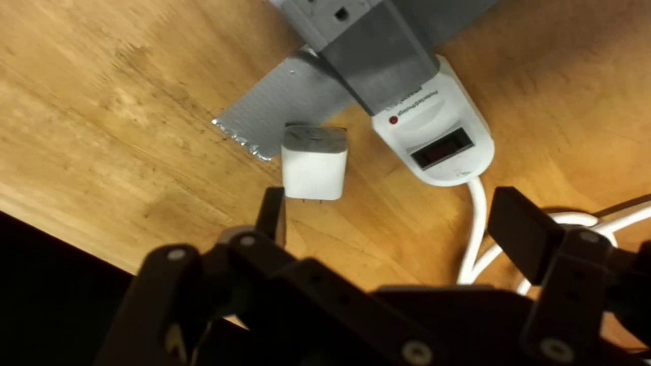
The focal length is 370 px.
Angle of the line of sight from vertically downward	43 deg
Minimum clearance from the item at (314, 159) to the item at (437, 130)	2.5 centimetres
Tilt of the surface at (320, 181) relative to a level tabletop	1 deg
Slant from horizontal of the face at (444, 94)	7 deg
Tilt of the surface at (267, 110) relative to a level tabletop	2 deg
